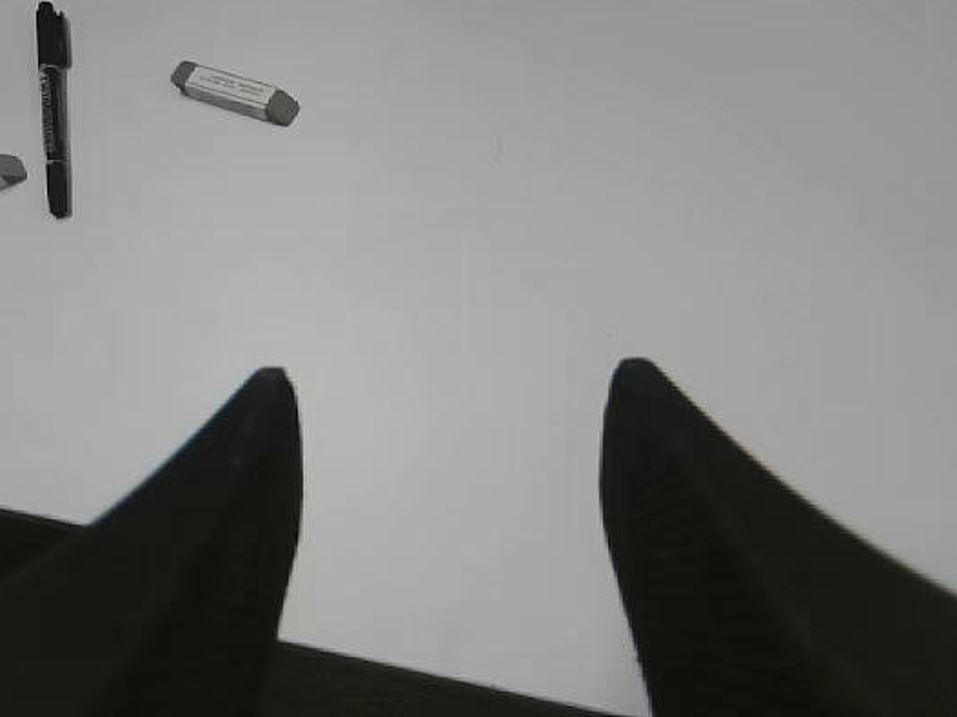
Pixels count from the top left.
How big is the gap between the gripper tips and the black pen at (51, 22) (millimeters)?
439 mm.
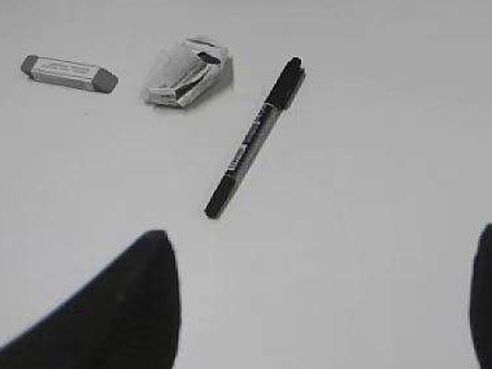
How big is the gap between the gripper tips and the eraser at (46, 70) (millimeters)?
393 mm.
